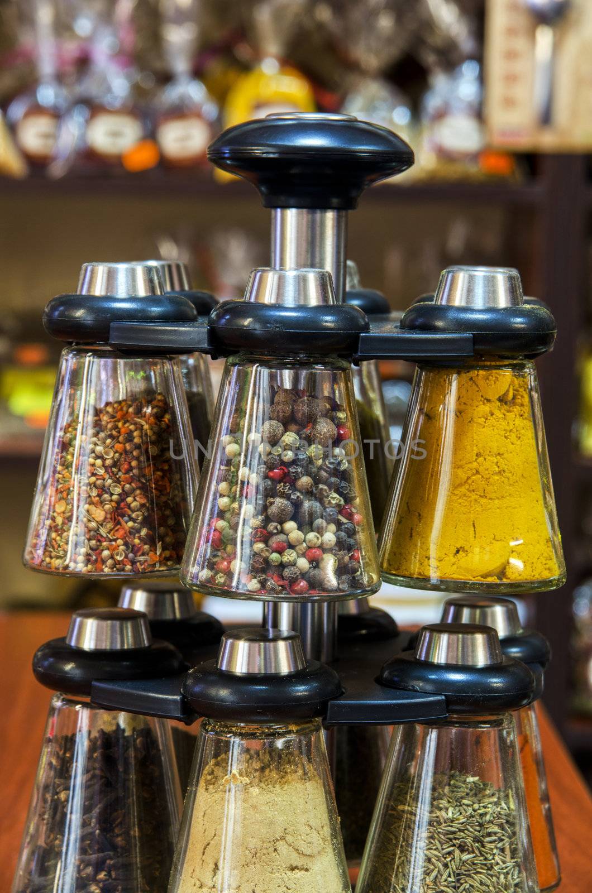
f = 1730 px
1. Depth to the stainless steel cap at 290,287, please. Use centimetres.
56.1 cm
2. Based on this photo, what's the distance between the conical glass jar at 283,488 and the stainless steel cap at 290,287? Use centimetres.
6.5 cm
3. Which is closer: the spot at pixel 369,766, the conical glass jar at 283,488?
The conical glass jar at 283,488
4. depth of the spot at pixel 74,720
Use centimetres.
60.7 cm
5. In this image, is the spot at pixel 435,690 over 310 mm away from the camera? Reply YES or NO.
YES
